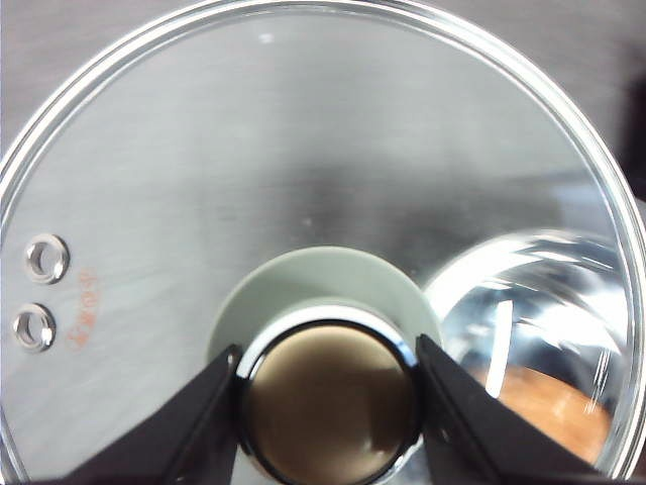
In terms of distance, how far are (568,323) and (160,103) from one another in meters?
0.432

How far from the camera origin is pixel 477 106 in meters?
0.481

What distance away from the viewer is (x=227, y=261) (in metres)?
0.440

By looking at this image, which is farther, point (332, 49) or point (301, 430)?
point (332, 49)

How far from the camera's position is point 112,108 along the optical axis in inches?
18.65

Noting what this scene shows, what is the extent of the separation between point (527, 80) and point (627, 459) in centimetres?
14.5

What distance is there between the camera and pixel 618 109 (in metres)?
0.483

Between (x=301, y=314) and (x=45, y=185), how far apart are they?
45.6cm

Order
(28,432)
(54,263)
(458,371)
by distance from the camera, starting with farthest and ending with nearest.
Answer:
(54,263) → (28,432) → (458,371)

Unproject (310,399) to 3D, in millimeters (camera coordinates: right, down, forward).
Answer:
(-5, 32, 95)

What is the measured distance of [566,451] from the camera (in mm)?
68

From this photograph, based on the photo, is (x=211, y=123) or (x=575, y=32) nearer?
(x=211, y=123)

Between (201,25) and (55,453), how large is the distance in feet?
1.297

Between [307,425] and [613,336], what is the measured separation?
33.0 centimetres

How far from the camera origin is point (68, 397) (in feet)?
1.341

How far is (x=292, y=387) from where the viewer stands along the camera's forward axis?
0.311 feet

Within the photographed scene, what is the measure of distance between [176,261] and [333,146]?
19.3cm

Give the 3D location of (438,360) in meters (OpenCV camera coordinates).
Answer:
(0.021, 0.025, 0.096)

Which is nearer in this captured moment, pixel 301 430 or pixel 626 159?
pixel 301 430

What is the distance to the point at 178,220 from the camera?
44.8cm

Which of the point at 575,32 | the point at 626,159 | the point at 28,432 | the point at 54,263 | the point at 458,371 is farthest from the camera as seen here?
the point at 575,32

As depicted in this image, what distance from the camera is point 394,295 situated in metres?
0.128

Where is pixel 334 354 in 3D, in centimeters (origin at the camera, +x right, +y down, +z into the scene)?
(0.0, 2.3, 9.6)
